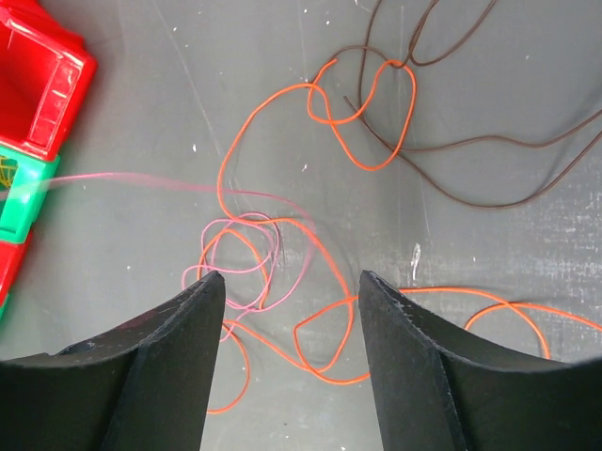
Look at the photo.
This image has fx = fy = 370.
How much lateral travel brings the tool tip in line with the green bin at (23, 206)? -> 305 millimeters to the left.
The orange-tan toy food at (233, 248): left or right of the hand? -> I can't see the orange-tan toy food here.
